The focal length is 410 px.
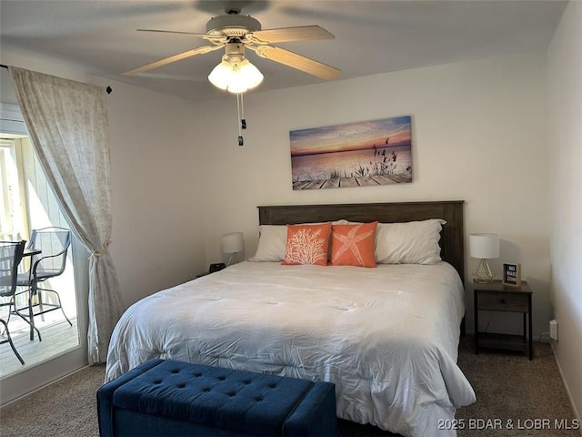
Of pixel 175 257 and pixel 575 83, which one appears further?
pixel 175 257

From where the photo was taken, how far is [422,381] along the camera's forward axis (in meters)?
1.80

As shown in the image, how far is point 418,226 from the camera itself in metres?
3.45

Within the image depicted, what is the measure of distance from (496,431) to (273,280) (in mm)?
1613

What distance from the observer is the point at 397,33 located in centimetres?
275

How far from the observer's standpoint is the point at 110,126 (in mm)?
3523

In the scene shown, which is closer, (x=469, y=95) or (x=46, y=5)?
(x=46, y=5)

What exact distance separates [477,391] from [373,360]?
1149 millimetres

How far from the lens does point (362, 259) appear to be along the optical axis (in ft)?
11.0

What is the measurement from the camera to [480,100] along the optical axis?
137 inches

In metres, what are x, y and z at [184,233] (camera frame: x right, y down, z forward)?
(-1.15, 0.16, 4.37)

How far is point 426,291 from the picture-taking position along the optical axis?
249 centimetres

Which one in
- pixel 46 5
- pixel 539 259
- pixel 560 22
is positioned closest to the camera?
pixel 46 5

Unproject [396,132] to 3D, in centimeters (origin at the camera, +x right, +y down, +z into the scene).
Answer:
(97, -79, 373)

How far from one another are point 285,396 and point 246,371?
0.34 m

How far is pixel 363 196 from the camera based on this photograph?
392cm

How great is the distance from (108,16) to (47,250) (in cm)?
182

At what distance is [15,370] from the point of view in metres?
2.80

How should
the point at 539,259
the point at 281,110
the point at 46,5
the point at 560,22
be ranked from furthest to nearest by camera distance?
1. the point at 281,110
2. the point at 539,259
3. the point at 560,22
4. the point at 46,5

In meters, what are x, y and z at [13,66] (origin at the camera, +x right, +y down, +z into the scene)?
(-1.93, -1.06, 2.82)

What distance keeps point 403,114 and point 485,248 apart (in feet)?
4.56

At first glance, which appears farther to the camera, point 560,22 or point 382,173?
point 382,173

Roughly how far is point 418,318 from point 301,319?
59 cm
